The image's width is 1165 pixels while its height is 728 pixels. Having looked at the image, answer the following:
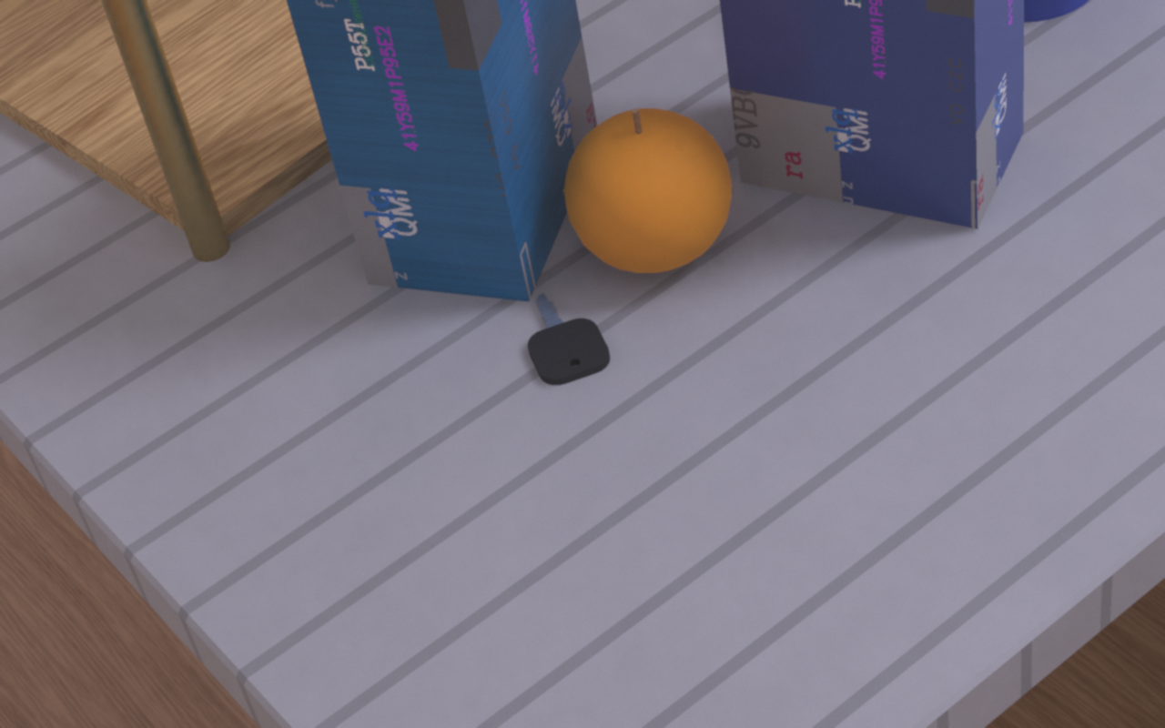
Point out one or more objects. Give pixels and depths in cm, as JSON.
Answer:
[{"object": "key", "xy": [566, 347], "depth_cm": 82.5}]

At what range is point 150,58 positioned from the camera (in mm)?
820

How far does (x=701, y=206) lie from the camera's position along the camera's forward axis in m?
0.817

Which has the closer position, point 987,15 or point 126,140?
point 987,15

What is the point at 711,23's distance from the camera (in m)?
0.955

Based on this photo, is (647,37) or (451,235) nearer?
(451,235)

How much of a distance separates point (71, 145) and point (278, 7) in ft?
0.375

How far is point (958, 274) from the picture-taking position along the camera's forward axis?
2.718 feet

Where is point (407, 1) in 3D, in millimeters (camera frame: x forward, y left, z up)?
(755, 59, 123)

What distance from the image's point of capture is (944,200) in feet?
2.754

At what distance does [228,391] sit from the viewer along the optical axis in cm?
83.9

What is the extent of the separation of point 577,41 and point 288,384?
17.6 cm

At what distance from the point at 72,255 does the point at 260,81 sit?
0.113m

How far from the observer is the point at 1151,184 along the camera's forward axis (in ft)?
2.781

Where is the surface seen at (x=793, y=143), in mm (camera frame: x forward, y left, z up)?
(852, -81, 85)

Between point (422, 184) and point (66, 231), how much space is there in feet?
0.602

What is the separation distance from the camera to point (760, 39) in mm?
821
